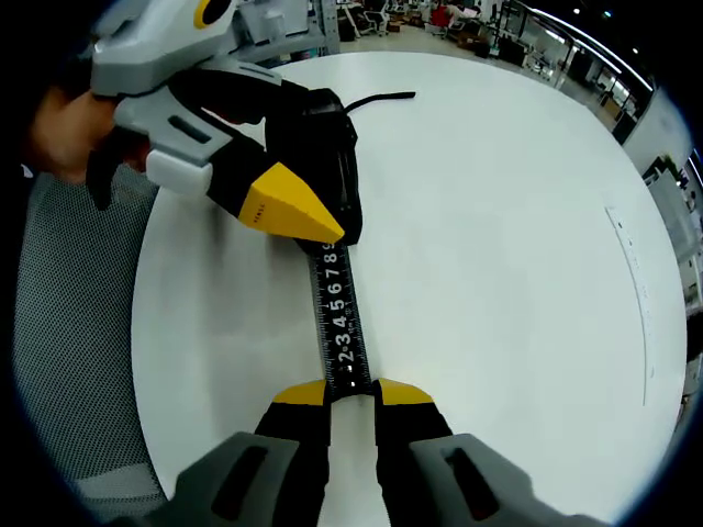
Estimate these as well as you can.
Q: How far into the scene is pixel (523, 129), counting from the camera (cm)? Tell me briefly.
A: I'd say 20.7 centimeters.
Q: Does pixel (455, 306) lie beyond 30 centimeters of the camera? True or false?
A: false
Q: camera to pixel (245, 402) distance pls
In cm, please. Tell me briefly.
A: Its depth is about 12.0 centimeters.
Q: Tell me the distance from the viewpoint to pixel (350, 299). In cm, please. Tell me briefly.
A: It's about 12.9 centimeters away.
